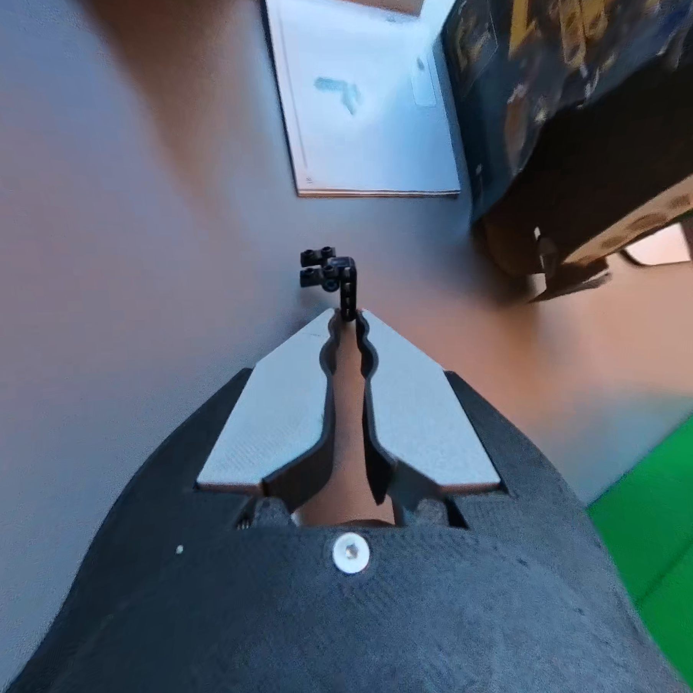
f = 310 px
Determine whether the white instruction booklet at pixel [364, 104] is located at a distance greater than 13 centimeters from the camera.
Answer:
yes
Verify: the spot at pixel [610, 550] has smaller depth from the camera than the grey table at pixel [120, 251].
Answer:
no
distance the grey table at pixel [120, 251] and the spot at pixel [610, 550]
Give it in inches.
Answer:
10.6
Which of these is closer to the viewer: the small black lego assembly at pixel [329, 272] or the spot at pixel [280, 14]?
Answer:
small black lego assembly at pixel [329, 272]
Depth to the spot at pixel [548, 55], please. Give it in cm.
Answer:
13.5
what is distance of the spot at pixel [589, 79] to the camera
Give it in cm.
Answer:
11.9
